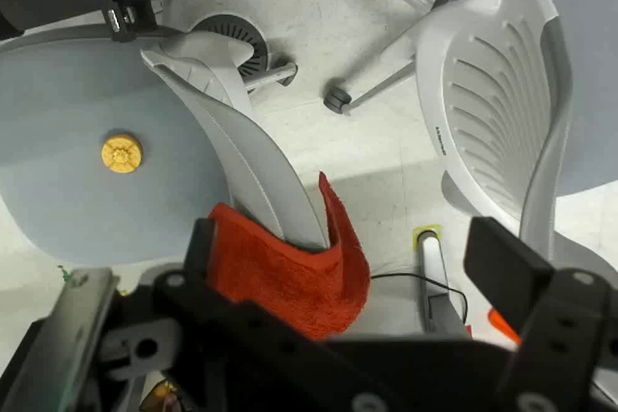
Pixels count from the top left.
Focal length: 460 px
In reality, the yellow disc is three inches wide.
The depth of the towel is eighteen inches.
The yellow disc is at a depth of thirty-three inches.
